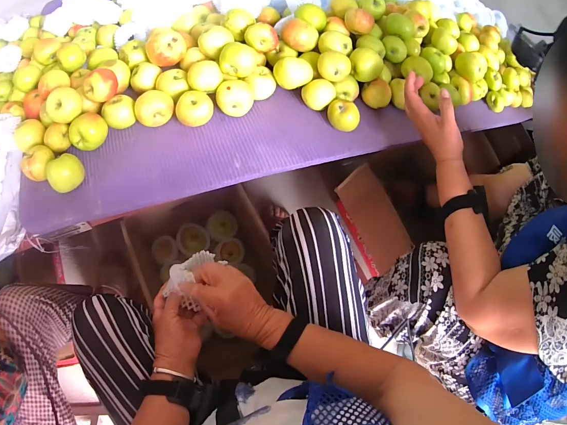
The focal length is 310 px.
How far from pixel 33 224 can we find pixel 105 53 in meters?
0.38

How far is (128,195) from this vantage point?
1.468 feet

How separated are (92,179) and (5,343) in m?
0.31

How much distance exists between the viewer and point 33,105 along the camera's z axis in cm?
44.2

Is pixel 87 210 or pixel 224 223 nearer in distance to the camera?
pixel 87 210

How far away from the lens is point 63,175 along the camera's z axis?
40.1cm

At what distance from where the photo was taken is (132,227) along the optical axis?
0.64 metres

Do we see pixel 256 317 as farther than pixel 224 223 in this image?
No

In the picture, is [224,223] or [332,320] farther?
[224,223]

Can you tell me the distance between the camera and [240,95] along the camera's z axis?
496 mm

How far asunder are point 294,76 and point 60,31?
0.58 meters

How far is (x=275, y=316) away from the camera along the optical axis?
39.6cm

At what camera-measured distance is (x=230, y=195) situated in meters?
0.81

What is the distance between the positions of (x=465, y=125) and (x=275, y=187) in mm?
592

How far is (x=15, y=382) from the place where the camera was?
9.39 inches

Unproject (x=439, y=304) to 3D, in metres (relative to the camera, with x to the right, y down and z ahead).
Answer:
(0.256, 0.133, 0.439)

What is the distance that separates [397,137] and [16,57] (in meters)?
0.86

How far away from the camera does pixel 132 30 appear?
0.55 m

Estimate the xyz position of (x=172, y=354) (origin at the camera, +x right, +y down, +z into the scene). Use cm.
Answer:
(-13.9, 18.8, 36.2)

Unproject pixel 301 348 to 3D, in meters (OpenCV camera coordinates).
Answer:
(0.029, 0.171, 0.377)

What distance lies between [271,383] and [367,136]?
1.468 feet
